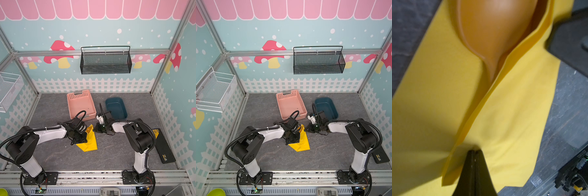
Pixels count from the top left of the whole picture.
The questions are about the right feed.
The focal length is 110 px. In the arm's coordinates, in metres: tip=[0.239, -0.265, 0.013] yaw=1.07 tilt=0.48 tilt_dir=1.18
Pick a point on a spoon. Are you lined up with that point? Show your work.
Spoon: pixel (494, 30)
Where the gripper would land: (473, 157)
Error right in the image ≈ 0.010 m
Error up in the image ≈ 0.091 m
Image right, in the arm's axes = (cos(yaw), sin(yaw)) = (cos(1.07), sin(1.07)) = (0.480, 0.877)
Image up, in the arm's axes = (-sin(yaw), cos(yaw)) = (-0.877, 0.480)
Move = error right × image right + error up × image up = 0.010 × (0.480, 0.877) + 0.091 × (-0.877, 0.480) = (-0.075, 0.052) m
Target = tip + move = (0.239, -0.265) + (-0.075, 0.052) = (0.164, -0.213) m
Length of the move = √((-0.075)² + 0.052²) = 0.091 m
Lined up (within 0.02 m)? 0.091 ≥ 0.02, so no
